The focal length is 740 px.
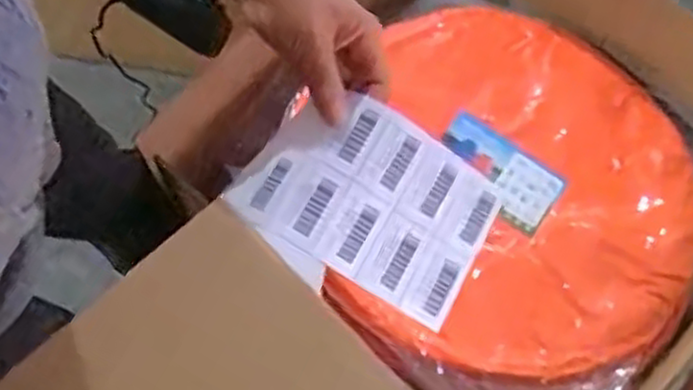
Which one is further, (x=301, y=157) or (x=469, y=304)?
(x=469, y=304)

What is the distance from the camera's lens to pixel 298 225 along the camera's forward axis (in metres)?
0.442

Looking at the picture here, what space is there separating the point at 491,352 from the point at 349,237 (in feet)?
1.598

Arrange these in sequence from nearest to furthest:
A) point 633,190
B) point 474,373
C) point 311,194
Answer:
point 311,194
point 474,373
point 633,190

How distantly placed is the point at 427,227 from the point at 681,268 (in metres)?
0.616

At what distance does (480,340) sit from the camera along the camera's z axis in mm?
878

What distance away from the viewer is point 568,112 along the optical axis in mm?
1053

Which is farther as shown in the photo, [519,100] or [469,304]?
[519,100]

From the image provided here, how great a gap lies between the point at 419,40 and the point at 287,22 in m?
0.686

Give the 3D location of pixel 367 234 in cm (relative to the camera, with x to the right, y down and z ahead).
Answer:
(1.2, 2.4, 44.9)

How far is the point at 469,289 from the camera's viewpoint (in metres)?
0.931

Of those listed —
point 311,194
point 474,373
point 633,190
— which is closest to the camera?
point 311,194

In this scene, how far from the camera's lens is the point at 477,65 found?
3.623ft

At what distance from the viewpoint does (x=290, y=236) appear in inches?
17.38

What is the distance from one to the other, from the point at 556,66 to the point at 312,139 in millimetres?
717

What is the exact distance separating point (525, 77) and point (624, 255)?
29.3 centimetres

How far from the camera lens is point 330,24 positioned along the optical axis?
0.447 m

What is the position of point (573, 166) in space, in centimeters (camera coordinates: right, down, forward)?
(31.3, -3.9, 102.3)

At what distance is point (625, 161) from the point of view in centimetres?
100.7

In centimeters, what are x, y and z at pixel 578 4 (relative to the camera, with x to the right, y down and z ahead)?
(36.0, -29.6, 114.9)

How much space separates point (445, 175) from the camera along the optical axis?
46.6 centimetres

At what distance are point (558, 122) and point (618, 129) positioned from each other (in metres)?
0.083

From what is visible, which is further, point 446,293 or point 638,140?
point 638,140
